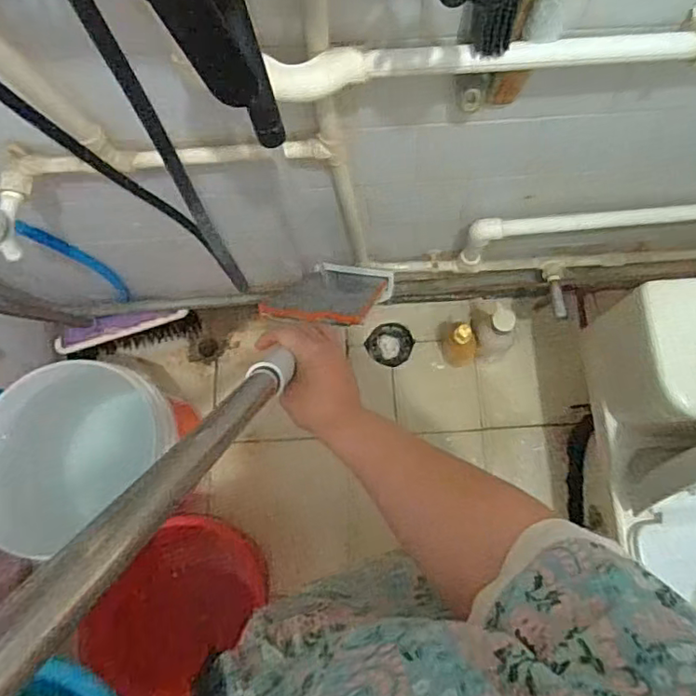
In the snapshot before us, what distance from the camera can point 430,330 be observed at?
1.375m

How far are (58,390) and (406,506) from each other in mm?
933

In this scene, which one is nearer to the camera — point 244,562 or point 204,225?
point 204,225

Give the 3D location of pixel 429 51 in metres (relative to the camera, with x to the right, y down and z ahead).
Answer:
(0.073, -0.268, 0.476)

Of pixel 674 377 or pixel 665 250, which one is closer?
pixel 674 377

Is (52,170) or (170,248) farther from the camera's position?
(170,248)

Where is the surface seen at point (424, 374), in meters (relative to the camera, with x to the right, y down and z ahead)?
(0.185, 0.048, 1.381)

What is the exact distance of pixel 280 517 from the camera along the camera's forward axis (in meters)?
1.352

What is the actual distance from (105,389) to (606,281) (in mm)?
1027

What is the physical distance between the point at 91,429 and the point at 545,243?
0.971 m

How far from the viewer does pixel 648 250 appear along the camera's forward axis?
3.395ft

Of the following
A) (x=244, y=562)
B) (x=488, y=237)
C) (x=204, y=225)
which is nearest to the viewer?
(x=204, y=225)

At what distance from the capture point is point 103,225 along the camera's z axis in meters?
1.143

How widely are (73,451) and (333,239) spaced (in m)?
0.662

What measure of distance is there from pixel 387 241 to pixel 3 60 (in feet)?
2.121

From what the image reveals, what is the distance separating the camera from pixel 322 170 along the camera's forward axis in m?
0.714

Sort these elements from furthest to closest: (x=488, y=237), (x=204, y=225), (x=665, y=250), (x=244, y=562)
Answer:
(x=244, y=562)
(x=665, y=250)
(x=488, y=237)
(x=204, y=225)

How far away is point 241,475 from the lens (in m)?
1.360

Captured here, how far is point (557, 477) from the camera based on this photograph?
1.306 meters

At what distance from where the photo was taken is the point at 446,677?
10.93 inches

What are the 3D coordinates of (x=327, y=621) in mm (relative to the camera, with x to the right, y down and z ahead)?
(-11, 185, 453)

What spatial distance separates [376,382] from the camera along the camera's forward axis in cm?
139.8

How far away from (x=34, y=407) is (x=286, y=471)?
50.9 centimetres
